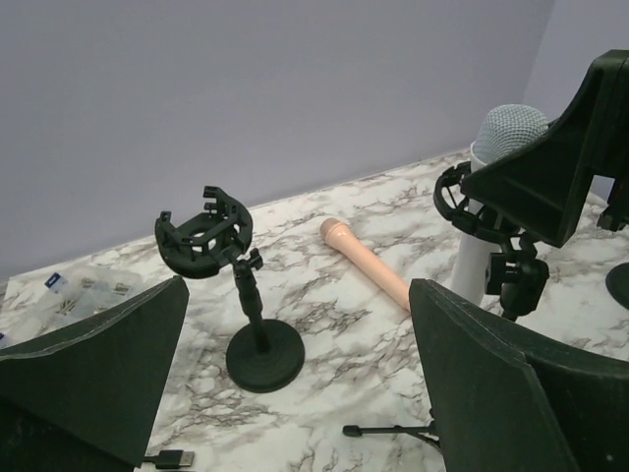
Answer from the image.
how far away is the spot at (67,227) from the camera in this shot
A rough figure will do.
That's 676 mm.
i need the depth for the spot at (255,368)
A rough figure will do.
I'd estimate 510 mm.
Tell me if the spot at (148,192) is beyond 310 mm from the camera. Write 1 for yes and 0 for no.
1
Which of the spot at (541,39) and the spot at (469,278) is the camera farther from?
Looks like the spot at (541,39).
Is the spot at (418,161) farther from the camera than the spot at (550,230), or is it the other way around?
Probably the spot at (418,161).
